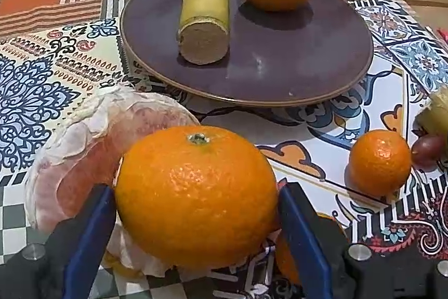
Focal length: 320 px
For the orange, the width is 2.3 in.
The distance of the orange at (195, 193) from the plate at (302, 79) is about 5.4 in.
